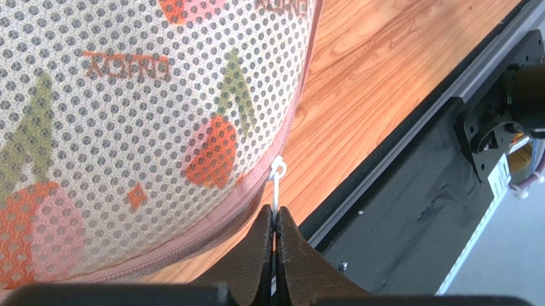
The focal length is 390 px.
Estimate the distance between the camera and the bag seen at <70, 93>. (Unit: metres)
0.106
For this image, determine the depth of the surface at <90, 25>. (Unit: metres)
0.108
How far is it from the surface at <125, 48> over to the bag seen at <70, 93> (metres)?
0.020
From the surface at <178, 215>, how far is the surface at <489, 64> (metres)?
0.361
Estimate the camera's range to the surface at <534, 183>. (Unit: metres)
0.441
